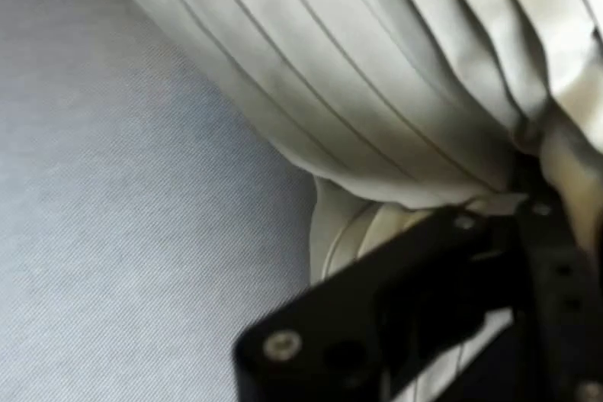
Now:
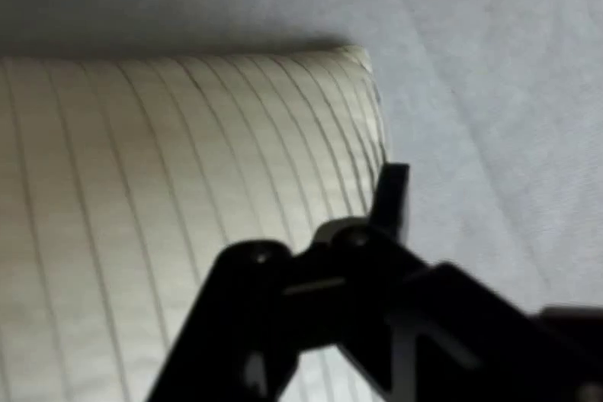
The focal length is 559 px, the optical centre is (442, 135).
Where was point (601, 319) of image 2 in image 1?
on the gripper
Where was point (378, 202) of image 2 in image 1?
on the gripper
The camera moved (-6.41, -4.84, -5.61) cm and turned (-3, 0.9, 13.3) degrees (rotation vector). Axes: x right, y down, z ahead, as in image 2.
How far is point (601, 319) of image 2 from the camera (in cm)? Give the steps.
Match in image 1: it moves with the camera, so can't triangulate
Estimated depth ≈ 9.5 cm
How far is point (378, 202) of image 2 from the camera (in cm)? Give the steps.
Match in image 1: it moves with the camera, so can't triangulate
Estimated depth ≈ 13.2 cm
